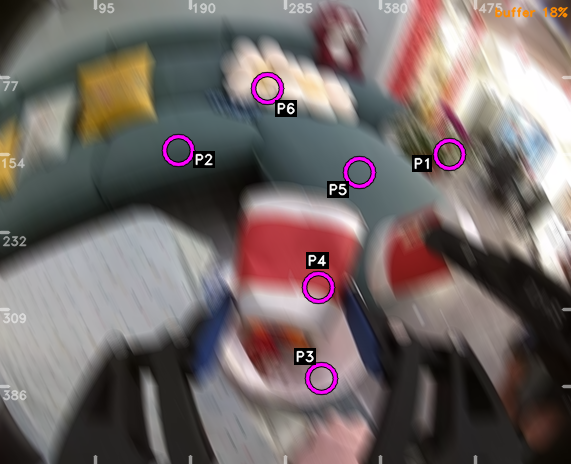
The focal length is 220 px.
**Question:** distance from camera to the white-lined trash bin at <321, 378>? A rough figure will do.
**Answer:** Its depth is about 319 mm.

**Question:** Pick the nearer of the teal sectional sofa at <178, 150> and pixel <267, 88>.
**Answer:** Going with the teal sectional sofa at <178, 150>.

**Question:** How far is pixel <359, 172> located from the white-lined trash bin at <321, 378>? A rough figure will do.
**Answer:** Roughly 651 mm.

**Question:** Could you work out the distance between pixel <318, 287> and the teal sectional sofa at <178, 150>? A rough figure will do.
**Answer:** Looks like 805 mm.

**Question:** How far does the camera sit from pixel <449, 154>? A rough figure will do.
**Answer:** Pixel <449, 154> sits about 1864 mm away.

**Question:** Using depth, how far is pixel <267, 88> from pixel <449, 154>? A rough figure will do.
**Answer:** ~2103 mm

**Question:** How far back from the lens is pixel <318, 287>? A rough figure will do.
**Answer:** I'd say 108 mm.

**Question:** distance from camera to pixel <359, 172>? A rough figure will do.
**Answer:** It's about 731 mm away.

